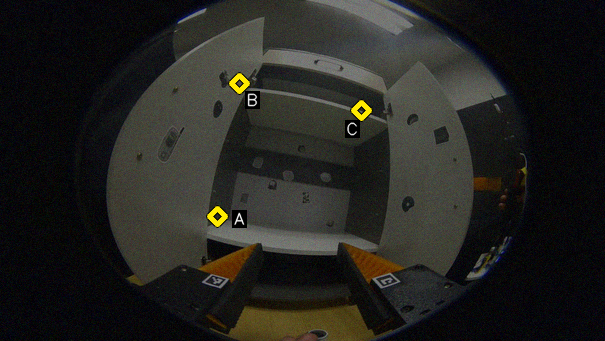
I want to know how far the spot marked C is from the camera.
23.1 inches
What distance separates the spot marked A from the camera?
15.5 inches
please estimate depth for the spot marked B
11.2 inches
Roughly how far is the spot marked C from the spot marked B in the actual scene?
20.5 inches
